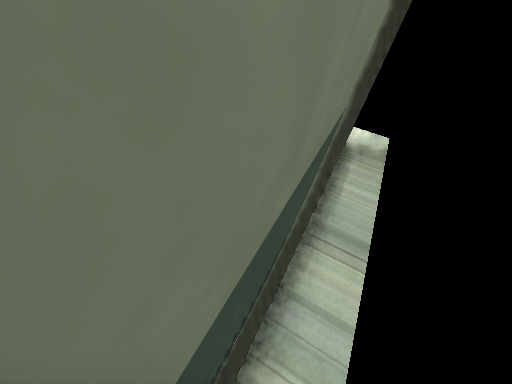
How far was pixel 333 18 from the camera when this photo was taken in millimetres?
345

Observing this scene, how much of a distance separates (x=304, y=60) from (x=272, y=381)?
5.370 ft

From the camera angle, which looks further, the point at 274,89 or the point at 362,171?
the point at 362,171

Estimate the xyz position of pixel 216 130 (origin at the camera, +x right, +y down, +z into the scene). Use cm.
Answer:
(-3.4, -5.3, 18.0)

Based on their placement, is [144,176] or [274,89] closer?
[144,176]

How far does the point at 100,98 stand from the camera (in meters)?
0.091

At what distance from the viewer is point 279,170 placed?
17.90 inches

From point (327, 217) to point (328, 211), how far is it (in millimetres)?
87

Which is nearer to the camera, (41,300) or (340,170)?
(41,300)

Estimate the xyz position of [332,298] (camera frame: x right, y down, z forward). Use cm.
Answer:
(59.3, 82.5, 162.1)

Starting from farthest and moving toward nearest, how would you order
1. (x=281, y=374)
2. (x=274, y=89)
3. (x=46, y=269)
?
(x=281, y=374), (x=274, y=89), (x=46, y=269)

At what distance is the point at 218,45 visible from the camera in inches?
5.54

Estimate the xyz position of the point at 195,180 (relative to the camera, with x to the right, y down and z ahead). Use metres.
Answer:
(-0.053, -0.010, 0.183)

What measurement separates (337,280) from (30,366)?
1.902 m

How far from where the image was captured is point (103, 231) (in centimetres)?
12.1

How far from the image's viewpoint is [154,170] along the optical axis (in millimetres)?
136

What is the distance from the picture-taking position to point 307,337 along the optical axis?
1429 mm

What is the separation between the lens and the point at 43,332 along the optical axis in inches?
4.48

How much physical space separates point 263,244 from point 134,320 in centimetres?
52.8

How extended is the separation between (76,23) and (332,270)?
198.7 cm

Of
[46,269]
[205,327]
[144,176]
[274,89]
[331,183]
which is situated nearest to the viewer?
[46,269]

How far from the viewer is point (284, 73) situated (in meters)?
0.259

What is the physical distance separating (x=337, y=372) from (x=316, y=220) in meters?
1.182
